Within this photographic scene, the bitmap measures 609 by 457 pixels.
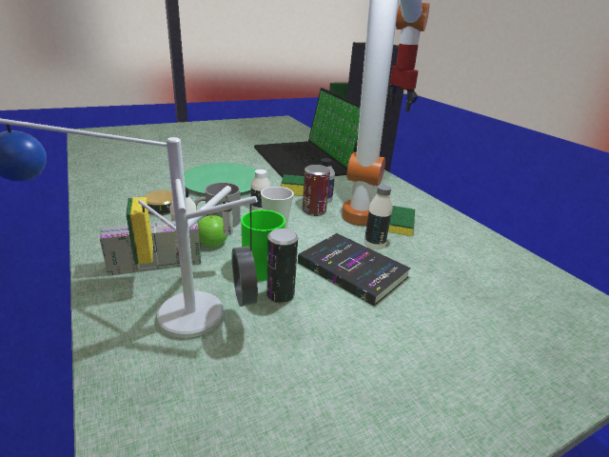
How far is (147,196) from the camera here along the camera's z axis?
101.3 centimetres

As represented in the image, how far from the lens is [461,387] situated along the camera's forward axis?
0.60 meters

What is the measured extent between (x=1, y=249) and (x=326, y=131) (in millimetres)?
1776

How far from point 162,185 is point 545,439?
1.06 metres

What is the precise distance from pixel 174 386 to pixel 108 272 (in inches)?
12.48

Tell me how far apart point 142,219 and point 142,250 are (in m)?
0.06

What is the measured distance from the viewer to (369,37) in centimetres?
78.6

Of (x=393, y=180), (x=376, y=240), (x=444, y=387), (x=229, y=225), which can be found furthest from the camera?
(x=393, y=180)

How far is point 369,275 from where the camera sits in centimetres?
79.2

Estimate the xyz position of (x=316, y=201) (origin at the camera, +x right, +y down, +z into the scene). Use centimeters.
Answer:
(3.1, -7.0, 102.8)

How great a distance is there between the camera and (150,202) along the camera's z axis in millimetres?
987

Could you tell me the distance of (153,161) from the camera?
4.353ft

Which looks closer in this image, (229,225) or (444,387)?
(444,387)

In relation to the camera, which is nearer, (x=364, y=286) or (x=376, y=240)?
(x=364, y=286)

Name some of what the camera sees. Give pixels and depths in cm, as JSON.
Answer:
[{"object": "can", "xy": [316, 189], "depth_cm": 101.2}, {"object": "bottle", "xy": [257, 187], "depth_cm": 101.5}, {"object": "laptop", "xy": [323, 140], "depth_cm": 148.2}]

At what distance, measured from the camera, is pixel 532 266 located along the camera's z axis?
0.90 m

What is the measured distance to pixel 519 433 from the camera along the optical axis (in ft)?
1.75

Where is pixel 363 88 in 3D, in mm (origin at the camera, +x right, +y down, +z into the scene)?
(126, -303, 857)
